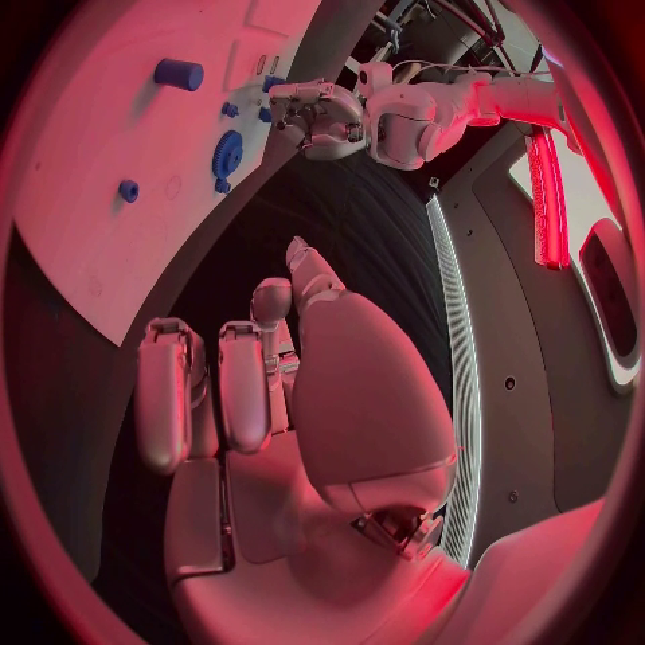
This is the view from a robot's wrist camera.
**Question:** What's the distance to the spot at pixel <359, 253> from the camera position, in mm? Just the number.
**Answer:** 997

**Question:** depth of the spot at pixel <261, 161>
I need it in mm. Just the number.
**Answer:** 329

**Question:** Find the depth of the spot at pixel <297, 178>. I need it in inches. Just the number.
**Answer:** 37.4

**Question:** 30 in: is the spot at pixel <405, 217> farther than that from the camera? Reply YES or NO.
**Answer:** YES

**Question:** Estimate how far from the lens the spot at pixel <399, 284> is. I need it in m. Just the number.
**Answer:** 1.129

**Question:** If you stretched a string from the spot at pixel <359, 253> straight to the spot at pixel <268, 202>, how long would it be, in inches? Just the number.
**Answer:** 21.5

